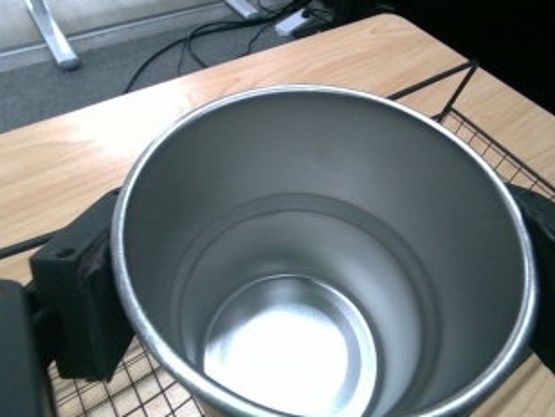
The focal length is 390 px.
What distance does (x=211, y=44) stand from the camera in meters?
1.602

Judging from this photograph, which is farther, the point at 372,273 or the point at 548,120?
the point at 548,120

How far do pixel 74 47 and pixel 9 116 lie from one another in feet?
1.323

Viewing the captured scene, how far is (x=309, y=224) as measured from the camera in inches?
4.80

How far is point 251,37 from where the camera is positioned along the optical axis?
1.651 metres

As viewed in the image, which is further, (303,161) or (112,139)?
(112,139)

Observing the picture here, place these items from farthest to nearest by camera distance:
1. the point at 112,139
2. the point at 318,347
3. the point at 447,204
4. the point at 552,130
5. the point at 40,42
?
the point at 40,42 → the point at 552,130 → the point at 112,139 → the point at 318,347 → the point at 447,204

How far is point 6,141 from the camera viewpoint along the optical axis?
1.114ft

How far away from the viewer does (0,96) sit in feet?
4.314

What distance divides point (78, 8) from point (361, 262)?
197.2 cm

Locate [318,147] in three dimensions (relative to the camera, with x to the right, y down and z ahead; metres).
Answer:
(0.011, -0.017, 0.108)

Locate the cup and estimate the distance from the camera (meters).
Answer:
(318, 262), 0.127 meters

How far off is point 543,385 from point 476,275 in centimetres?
22.3

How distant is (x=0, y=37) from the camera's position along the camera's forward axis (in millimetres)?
1480

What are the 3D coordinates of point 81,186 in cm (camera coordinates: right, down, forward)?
(-15.5, -1.7, 31.6)

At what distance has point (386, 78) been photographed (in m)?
0.434

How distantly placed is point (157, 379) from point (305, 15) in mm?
1765

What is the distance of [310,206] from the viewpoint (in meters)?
0.119
